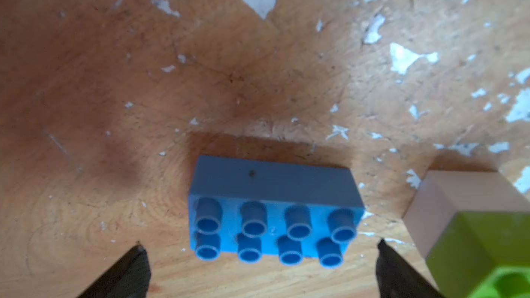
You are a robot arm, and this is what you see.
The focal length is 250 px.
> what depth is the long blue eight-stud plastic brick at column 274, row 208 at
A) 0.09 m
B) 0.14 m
A)
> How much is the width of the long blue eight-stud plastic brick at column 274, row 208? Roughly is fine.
0.04 m
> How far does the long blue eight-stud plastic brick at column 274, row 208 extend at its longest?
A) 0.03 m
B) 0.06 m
B)
